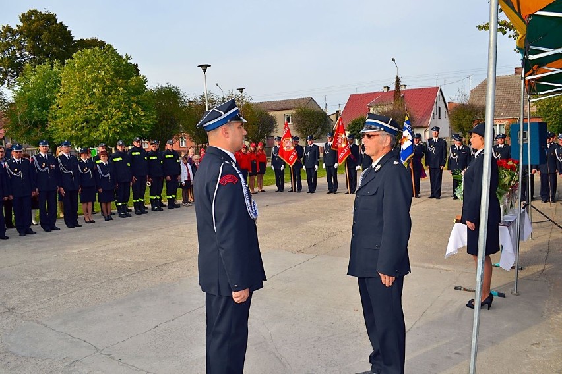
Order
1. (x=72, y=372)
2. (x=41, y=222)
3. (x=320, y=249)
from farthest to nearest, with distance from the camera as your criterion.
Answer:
(x=41, y=222) → (x=320, y=249) → (x=72, y=372)

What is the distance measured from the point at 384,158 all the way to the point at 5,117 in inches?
1526

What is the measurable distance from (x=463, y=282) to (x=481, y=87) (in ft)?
152

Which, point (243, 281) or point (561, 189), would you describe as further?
point (561, 189)

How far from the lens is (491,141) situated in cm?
269

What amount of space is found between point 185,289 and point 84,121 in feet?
92.9

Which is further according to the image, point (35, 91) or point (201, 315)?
point (35, 91)

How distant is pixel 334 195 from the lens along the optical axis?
15.9 m

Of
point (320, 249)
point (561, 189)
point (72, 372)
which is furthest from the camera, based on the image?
point (561, 189)

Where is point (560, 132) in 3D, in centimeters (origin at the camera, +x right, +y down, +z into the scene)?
(1466, -289, 2395)

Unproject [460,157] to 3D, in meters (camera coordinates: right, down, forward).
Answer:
(5.43, -0.91, 13.84)

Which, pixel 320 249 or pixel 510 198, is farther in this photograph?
pixel 320 249

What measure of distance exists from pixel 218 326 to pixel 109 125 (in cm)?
3001

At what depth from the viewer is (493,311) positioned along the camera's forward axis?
15.8 feet

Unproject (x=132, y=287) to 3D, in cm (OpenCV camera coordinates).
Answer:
(-199, 134, 610)

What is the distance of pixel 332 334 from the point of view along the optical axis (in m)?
4.39

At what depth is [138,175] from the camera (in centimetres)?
1275

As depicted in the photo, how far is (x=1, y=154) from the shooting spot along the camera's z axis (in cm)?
1018

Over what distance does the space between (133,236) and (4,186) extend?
3147 millimetres

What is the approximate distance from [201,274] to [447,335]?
255cm

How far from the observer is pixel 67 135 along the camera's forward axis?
3075cm

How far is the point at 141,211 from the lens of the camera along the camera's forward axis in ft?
41.9

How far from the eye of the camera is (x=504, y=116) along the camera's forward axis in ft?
134
